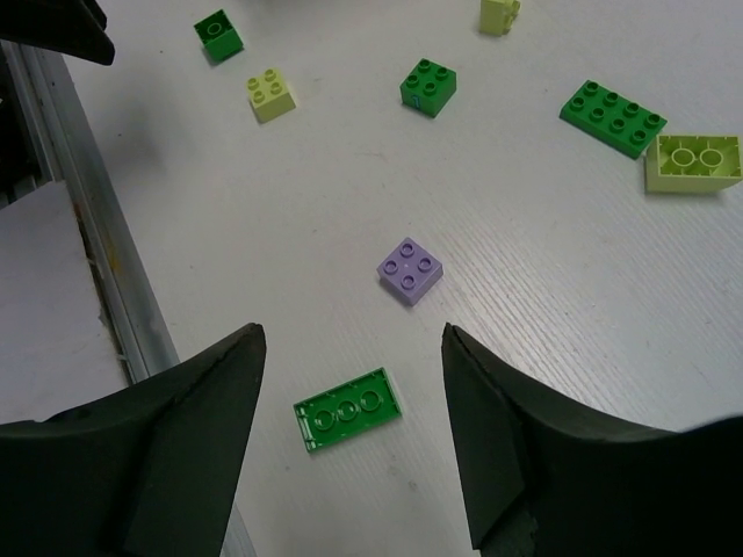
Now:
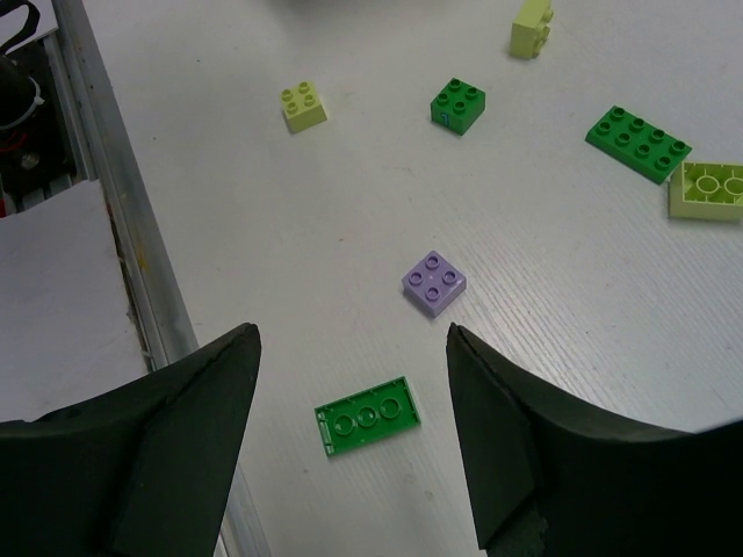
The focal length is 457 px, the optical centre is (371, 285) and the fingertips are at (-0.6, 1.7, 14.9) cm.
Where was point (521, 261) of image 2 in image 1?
[498, 244]
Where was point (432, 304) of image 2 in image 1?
[408, 292]
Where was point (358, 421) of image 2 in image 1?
[339, 415]
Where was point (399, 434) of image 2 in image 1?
[380, 426]
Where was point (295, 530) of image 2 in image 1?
[279, 528]
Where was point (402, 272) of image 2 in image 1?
[377, 261]
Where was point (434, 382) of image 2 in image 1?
[415, 372]
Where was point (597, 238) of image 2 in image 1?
[574, 217]
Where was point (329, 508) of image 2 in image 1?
[312, 505]
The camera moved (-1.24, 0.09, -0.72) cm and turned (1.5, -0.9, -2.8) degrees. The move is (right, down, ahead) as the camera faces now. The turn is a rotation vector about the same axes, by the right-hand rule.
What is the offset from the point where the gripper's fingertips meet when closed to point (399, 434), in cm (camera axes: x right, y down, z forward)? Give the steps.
In image 1: (380, 426)
Lens distortion: small
Corrected for the turn = (380, 426) rotated by (-1.5, 0.9, 2.8) degrees = (380, 440)
Disparity in x = 380 - 399 = -19 px
Pixels from centre = 380 - 371 = 9 px
Depth = (focal length · move right - pixels from centre · move ahead) / disparity = (457 · (-1.24) - 9 · (-0.72)) / (-19) = (-566.68 - (-6.48)) / (-19) = -560.2 / (-19) = 29.5 cm
Right of the camera = (x - centre x) · depth / focal length = (399 - 371) · 29.5 / 457 = 1.8 cm
Down from the camera = (y - centre y) · depth / focal length = (434 - 285) · 29.5 / 457 = 9.6 cm
Offset = (right, down, depth) - fingertips = (1.8, 9.6, 29.5) - (-0.6, 1.7, 14.9) = (2.4, 7.9, 14.6) cm
Would closing now pinch that exact spot? no
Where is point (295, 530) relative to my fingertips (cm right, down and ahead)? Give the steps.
In image 1: (279, 528)
Lens distortion: small
Corrected for the turn = (279, 528) rotated by (-1.5, 0.9, 2.8) degrees = (273, 538)
Disparity in x = 273 - 295 = -22 px
Pixels from centre = 273 - 371 = -98 px
Depth = (focal length · move right - pixels from centre · move ahead) / disparity = (457 · (-1.24) - (-98) · (-0.72)) / (-22) = (-566.68 - 70.56) / (-22) = -637.24 / (-22) = 29.0 cm
Right of the camera ≈ -4.9 cm
Down from the camera ≈ 15.8 cm
Offset = (right, down, depth) - fingertips = (-4.9, 15.8, 29.0) - (-0.6, 1.7, 14.9) = (-4.3, 14.1, 14.1) cm
Would closing now pinch that exact spot? no
